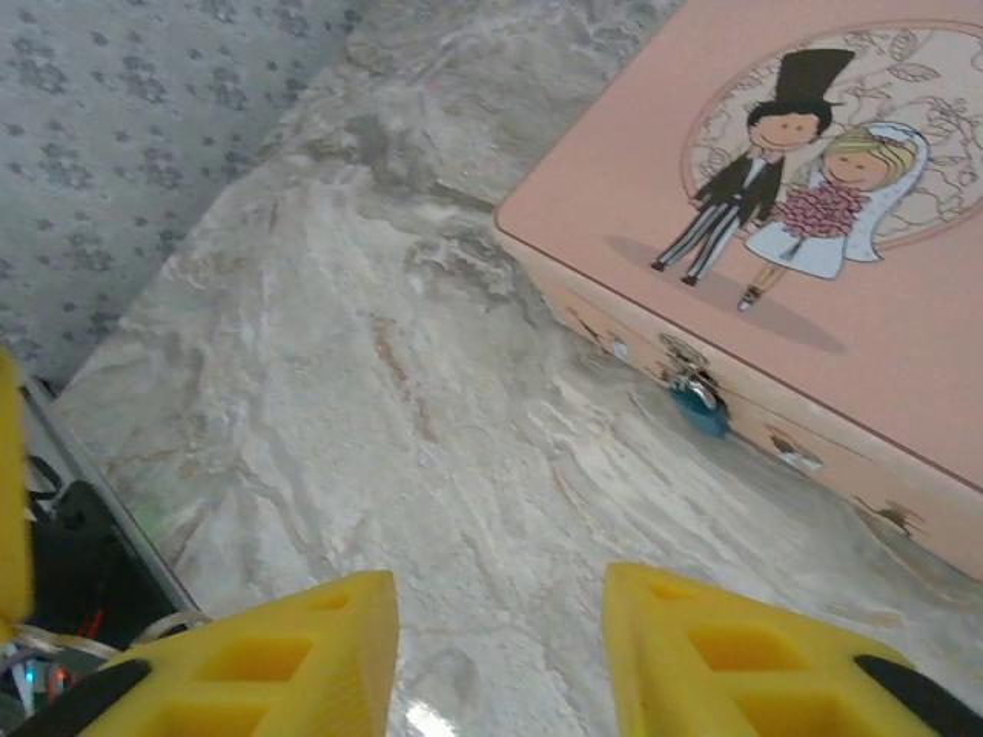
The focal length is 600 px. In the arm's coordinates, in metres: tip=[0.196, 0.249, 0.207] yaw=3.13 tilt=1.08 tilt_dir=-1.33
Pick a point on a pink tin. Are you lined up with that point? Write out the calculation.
Pink tin: at (860, 353)
Spot straight below the gripper: (709, 691)
Gap right in the picture: about 0.079 m
Gap up in the picture: about 0.085 m
Picture right, in the arm's axes = (cos(yaw), sin(yaw)) = (cos(3.13), sin(3.13)) = (-1.000, 0.012)
Picture up, in the arm's axes = (-sin(yaw), cos(yaw)) = (-0.012, -1.000)
Move = gap right * picture right + gap up * picture up = 0.079 * (-1.000, 0.012) + 0.085 * (-0.012, -1.000) = (-0.080, -0.084) m
Target = tip + move = (0.196, 0.249) + (-0.080, -0.084) = (0.116, 0.165) m
Distance to move = sqrt((-0.080)^2 + (-0.084)^2) = 0.116 m
Lined up (within 0.02 m)? 0.116 >= 0.02, so no
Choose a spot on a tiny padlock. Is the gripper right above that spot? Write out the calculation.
Tiny padlock: at (695, 384)
Spot straight below the gripper: (709, 691)
Gap right in the picture: about 0.026 m, after correcting for the viewing angle (in raw pixels, the point is left of the landing spot)
Gap up in the picture: about 0.104 m
Picture right, in the arm's axes = (cos(yaw), sin(yaw)) = (cos(3.13), sin(3.13)) = (-1.000, 0.012)
Picture up, in the arm's axes = (-sin(yaw), cos(yaw)) = (-0.012, -1.000)
Move = gap right * picture right + gap up * picture up = 0.026 * (-1.000, 0.012) + 0.104 * (-0.012, -1.000) = (-0.027, -0.104) m
Target = tip + move = (0.196, 0.249) + (-0.027, -0.104) = (0.169, 0.145) m
Distance to move = sqrt((-0.027)^2 + (-0.104)^2) = 0.107 m
Lined up (within 0.02 m)? 0.107 >= 0.02, so no
